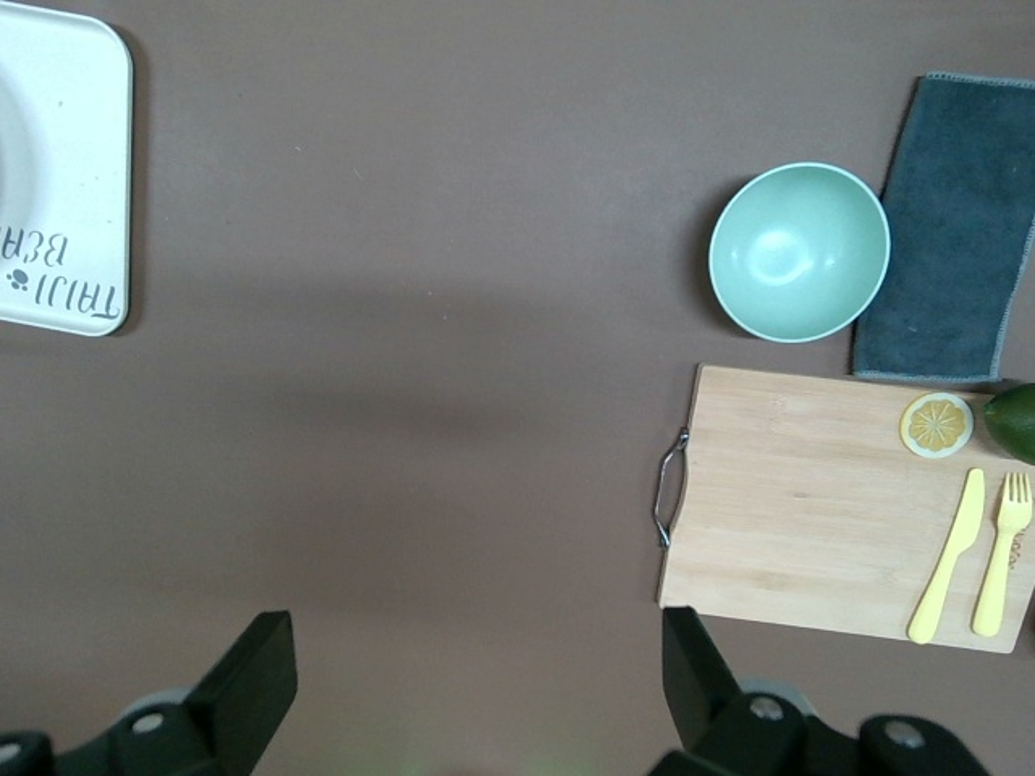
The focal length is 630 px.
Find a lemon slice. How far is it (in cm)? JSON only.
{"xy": [935, 427], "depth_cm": 52.9}
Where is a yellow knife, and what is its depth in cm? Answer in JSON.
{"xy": [964, 529], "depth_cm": 54.9}
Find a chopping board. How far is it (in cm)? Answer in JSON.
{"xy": [811, 524], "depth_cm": 55.9}
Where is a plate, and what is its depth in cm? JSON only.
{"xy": [67, 65], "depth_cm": 52.3}
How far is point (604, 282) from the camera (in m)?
0.535
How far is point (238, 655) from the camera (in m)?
0.125
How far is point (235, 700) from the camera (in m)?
0.118
